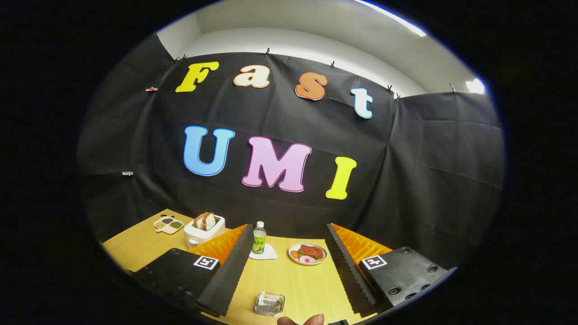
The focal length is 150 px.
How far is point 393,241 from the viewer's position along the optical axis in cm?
67.1

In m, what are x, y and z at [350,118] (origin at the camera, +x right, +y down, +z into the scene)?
(0.367, -0.362, 0.836)

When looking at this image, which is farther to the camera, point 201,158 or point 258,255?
point 201,158

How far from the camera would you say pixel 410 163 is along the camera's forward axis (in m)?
0.72

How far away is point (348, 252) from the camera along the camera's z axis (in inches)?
3.45

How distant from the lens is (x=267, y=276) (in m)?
0.43

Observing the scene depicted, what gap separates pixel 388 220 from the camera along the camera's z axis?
775 mm

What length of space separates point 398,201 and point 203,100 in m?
1.46

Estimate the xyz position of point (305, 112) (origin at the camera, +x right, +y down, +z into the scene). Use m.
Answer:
(0.078, -0.376, 0.802)

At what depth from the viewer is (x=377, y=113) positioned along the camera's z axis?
853 millimetres

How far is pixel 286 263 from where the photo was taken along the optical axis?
1.764 ft

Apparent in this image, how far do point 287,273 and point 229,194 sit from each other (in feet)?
1.91

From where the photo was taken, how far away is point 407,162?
74.6 centimetres

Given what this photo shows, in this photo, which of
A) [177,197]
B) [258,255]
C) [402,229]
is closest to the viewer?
[258,255]

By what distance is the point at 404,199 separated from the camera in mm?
711

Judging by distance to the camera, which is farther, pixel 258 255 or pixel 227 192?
pixel 227 192

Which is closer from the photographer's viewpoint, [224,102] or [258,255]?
[258,255]

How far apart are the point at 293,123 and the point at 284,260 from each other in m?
0.82

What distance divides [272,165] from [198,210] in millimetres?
596

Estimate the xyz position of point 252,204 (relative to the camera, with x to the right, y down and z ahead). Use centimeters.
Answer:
(-23.0, 23.9, 81.9)

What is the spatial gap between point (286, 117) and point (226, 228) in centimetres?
85.8

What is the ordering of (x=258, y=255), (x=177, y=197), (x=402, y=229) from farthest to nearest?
1. (x=177, y=197)
2. (x=402, y=229)
3. (x=258, y=255)

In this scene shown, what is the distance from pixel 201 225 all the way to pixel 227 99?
2.597 feet
